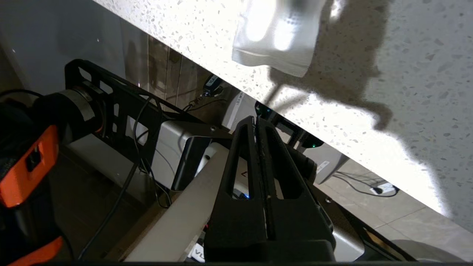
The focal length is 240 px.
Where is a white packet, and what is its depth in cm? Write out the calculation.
Location: (278, 25)
Endpoints: (239, 22), (315, 39)
Span in pixels = sqrt((315 - 239)**2 + (39 - 22)**2) = 78 px
Physical span ~ 3.9 cm
Distance from the camera = focal length * physical span / span in pixels = 240 * 3.9 / 78 = 12.0 cm
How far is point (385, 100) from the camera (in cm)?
16.7
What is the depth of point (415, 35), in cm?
13.8
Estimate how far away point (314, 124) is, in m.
0.209
